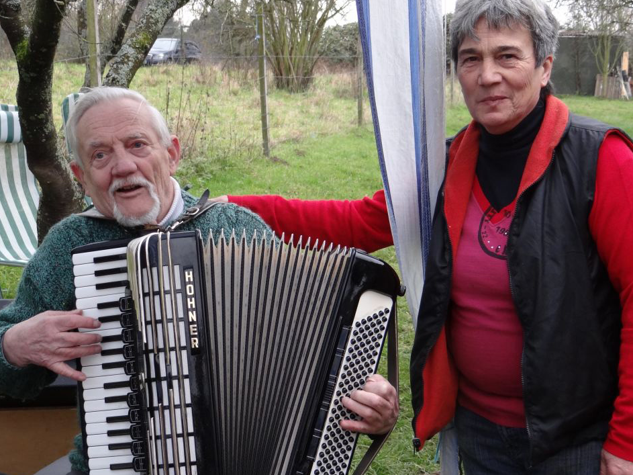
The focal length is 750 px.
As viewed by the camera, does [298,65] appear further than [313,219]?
Yes

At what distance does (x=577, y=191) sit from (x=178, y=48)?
47.2ft

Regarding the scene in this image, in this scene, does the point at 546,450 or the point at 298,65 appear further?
the point at 298,65

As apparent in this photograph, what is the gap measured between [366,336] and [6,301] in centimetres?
161

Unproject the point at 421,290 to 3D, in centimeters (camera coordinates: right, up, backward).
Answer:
(29, -15, -207)

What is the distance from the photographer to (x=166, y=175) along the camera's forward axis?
7.36 ft

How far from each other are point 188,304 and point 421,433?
0.68 meters

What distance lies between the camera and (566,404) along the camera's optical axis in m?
1.66

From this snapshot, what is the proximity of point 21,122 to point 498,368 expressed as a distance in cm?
245

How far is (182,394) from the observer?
6.01 feet

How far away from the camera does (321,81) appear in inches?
595

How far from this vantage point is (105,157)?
2.18 metres

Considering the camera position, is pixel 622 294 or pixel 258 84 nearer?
pixel 622 294

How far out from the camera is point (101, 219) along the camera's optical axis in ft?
7.26

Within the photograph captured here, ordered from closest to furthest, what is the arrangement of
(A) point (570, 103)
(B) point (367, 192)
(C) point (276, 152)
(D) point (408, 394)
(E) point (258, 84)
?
(D) point (408, 394) → (B) point (367, 192) → (C) point (276, 152) → (E) point (258, 84) → (A) point (570, 103)

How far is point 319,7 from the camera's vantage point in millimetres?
14724

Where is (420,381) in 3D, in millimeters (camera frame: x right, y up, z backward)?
(264, -364, -1899)

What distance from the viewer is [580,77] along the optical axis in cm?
2799

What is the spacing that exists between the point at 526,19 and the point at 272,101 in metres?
11.7

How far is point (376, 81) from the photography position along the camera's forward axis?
2.03 metres

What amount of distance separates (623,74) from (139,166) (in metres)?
29.1

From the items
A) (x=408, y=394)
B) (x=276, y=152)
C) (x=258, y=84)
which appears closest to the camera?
(x=408, y=394)

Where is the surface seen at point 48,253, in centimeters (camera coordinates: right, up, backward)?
(-78, -5, -216)
